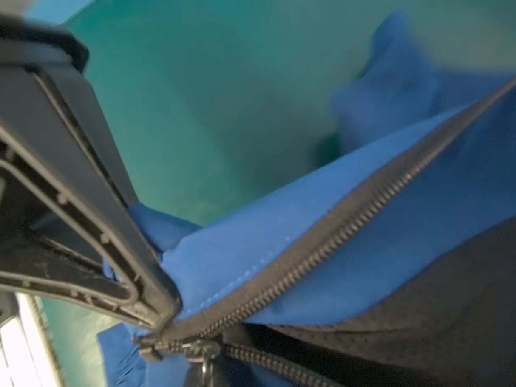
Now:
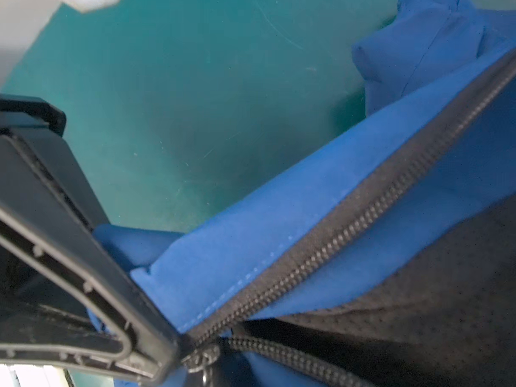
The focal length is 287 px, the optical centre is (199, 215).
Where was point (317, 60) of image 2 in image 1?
[302, 100]
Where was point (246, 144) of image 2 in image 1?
[237, 172]
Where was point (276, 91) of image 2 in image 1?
[265, 126]
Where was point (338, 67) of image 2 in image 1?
[321, 107]
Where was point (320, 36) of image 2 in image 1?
[305, 78]
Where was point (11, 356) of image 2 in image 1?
moved
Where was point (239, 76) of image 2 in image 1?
[232, 110]
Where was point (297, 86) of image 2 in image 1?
[283, 122]
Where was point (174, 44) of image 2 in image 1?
[174, 78]
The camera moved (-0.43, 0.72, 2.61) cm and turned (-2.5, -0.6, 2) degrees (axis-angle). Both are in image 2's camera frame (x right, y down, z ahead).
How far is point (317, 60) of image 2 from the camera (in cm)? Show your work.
In image 1: (302, 100)
Lens distortion: small, but non-square pixels can throw off triangulation
Estimated depth ~ 29.5 cm
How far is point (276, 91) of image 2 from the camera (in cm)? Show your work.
In image 1: (265, 126)
Lens distortion: small, but non-square pixels can throw off triangulation
Estimated depth ~ 29.8 cm
